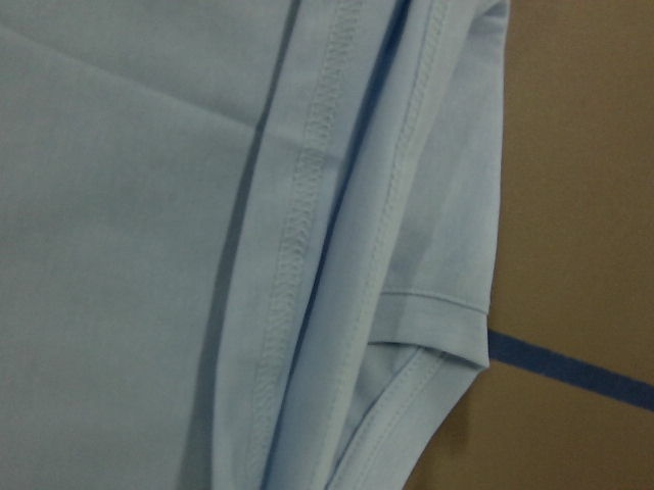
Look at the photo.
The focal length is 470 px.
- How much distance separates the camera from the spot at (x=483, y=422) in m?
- 0.169m
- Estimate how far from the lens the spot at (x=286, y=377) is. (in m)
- 0.150m
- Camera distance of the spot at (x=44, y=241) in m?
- 0.134m
